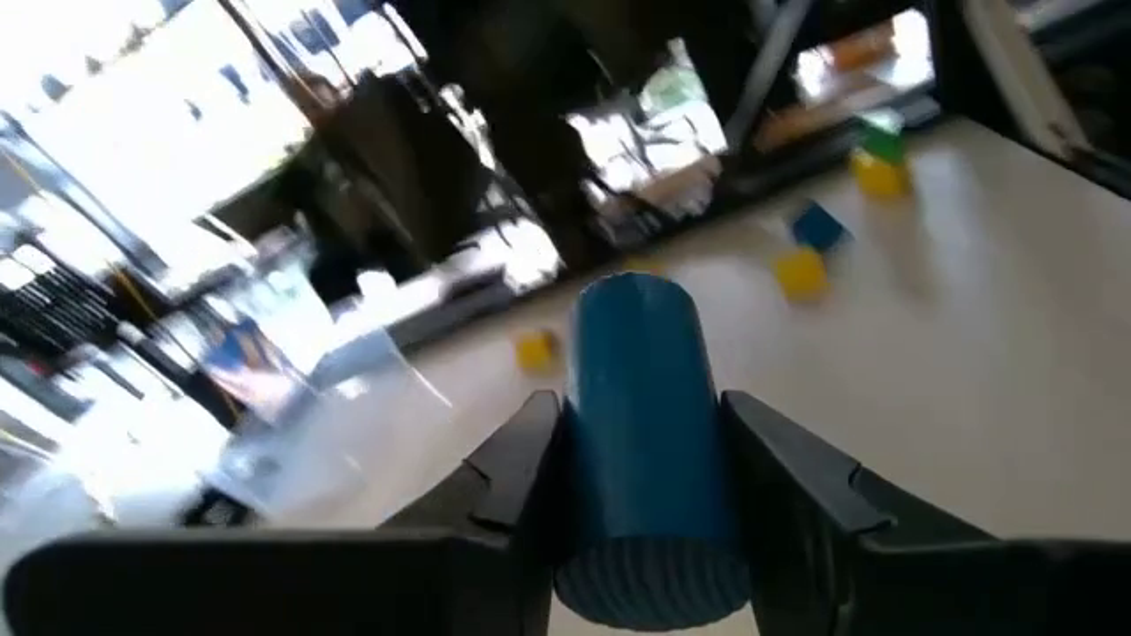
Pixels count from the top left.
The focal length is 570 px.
> What's the minimum gripper opening that fits around the yellow block at column 799, row 265, in meters?
0.033 m
> how far away is the yellow block at column 799, row 265 from the green block at column 880, row 122
Use meters.
0.136 m
